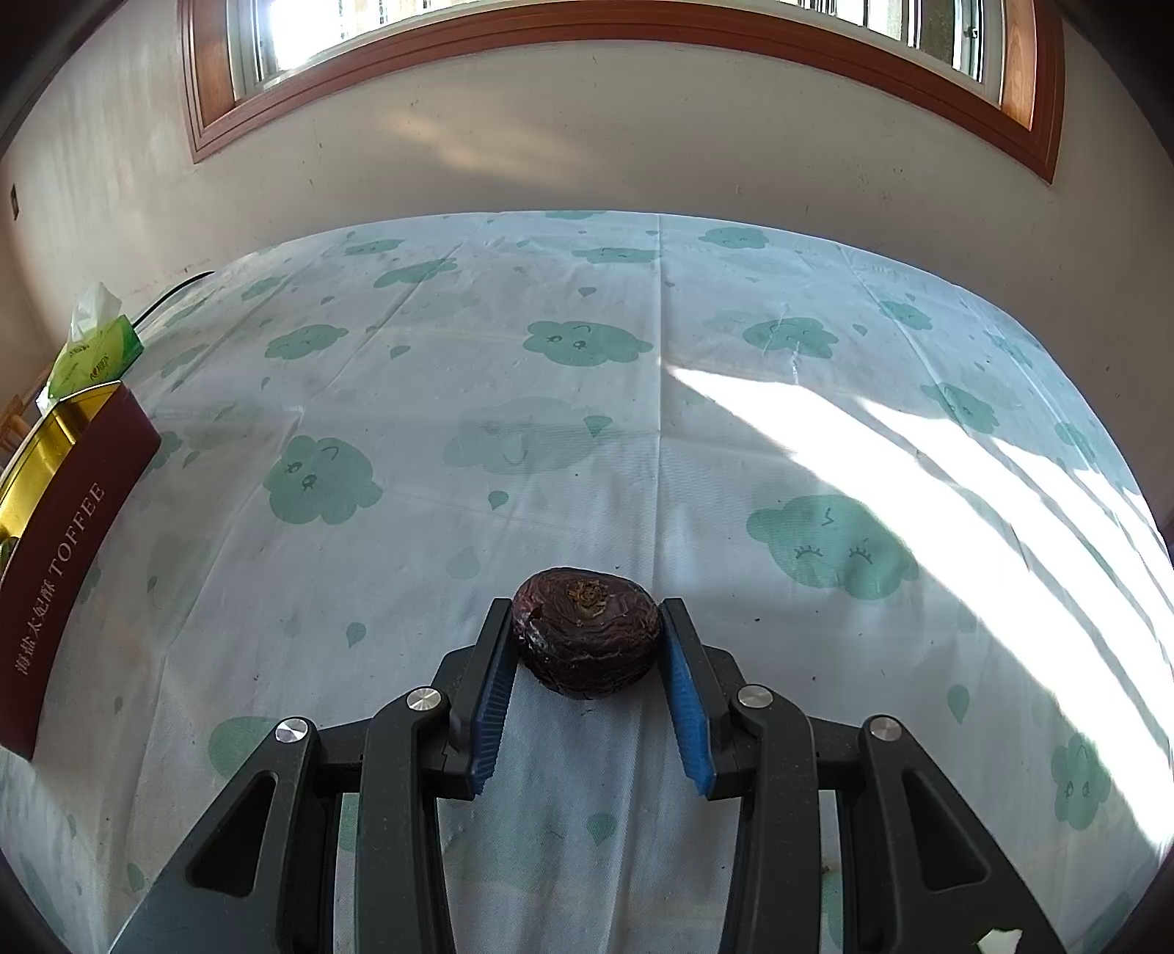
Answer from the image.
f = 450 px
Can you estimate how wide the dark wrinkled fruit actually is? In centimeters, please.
~3.5 centimeters
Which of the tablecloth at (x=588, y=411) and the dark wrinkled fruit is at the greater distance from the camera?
The tablecloth
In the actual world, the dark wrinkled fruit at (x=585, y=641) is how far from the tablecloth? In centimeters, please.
~11.1 centimeters
